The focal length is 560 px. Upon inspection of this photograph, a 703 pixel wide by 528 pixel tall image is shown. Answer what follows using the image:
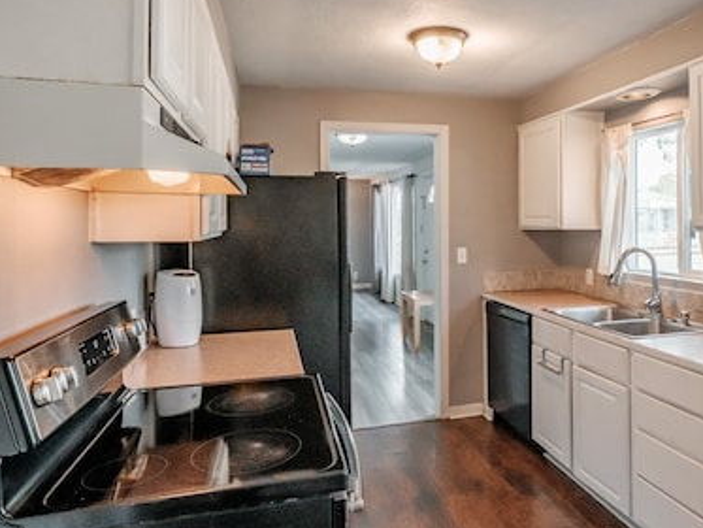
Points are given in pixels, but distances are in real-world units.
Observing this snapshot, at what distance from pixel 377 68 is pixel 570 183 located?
4.61 ft

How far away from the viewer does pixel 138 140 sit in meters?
0.95

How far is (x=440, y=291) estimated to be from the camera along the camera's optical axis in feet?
13.0

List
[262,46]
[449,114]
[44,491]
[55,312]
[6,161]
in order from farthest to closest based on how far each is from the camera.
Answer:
[449,114] → [262,46] → [55,312] → [44,491] → [6,161]

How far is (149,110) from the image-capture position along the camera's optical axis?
40.2 inches

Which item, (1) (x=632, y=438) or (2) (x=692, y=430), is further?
(1) (x=632, y=438)

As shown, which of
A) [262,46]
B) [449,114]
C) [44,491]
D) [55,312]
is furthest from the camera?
[449,114]

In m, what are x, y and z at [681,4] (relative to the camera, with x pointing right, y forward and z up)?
(1.41, 2.11, 1.11)

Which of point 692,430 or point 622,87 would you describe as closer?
point 692,430

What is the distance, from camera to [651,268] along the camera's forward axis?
2.95 metres

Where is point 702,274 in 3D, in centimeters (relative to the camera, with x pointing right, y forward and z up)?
(181, 265, -6)

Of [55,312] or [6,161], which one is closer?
[6,161]

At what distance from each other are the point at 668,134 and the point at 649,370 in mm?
1466

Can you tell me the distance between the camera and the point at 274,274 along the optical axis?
2.87 meters

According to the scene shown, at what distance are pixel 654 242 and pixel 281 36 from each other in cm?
236

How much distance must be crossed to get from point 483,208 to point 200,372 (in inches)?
98.0

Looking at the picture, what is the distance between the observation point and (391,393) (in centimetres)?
464

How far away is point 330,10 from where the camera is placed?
239 cm

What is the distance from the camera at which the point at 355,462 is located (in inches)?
56.6

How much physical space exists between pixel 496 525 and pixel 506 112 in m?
2.73

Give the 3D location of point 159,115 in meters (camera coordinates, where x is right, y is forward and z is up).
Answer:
(-0.36, 1.12, 0.29)

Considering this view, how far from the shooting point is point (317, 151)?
3.79 metres

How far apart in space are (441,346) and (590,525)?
1.62 metres
